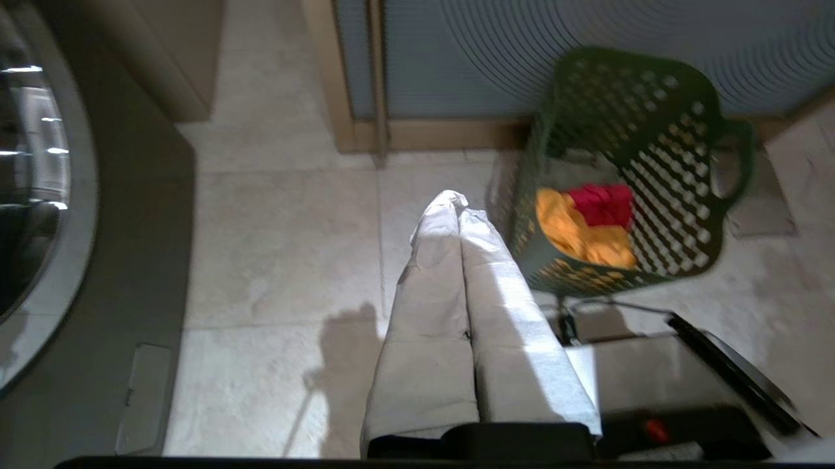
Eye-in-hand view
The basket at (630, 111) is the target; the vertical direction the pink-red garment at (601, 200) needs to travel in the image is up.
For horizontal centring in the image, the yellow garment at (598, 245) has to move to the left.
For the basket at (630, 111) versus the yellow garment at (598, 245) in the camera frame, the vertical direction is up.
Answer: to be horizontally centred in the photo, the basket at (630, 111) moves left.
